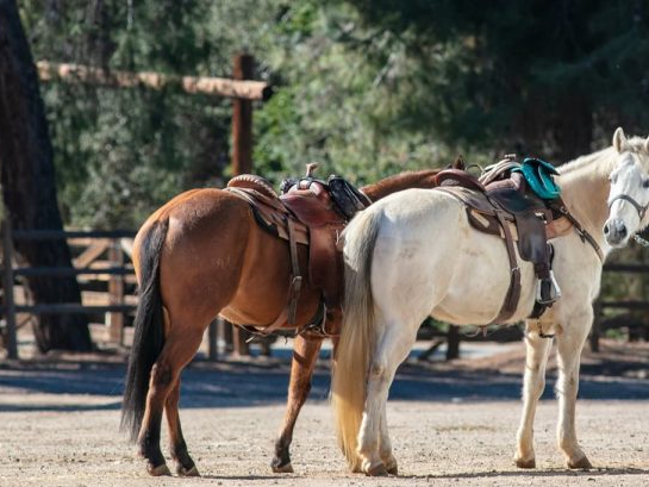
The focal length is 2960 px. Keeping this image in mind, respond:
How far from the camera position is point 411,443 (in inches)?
865

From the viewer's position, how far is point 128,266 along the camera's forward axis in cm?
3715

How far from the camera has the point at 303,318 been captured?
18.7 metres

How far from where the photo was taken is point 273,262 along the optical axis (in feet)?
59.8

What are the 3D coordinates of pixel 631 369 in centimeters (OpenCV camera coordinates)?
(379, 156, 3657)

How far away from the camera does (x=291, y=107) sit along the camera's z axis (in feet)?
206

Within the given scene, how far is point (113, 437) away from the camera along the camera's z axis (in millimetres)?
22763

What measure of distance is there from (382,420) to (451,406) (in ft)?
41.2

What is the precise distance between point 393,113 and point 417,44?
3.31 ft

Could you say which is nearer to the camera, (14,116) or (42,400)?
(42,400)

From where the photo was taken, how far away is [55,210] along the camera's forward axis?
38183mm

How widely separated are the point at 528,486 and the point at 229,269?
2.45 meters

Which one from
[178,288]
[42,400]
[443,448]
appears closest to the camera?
[178,288]

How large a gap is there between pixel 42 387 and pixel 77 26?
9176mm

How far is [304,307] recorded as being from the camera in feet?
61.5

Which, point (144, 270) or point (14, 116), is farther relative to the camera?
point (14, 116)

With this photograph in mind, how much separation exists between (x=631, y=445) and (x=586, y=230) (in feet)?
9.68

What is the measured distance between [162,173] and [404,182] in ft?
115

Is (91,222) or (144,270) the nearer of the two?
(144,270)

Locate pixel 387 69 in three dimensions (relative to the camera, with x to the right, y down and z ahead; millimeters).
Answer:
(866, -2384, 40595)

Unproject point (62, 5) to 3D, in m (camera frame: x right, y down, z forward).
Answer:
(-3.56, -3.24, 40.21)

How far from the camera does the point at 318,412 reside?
2828cm

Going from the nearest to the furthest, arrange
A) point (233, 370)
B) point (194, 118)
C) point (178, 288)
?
point (178, 288) → point (233, 370) → point (194, 118)
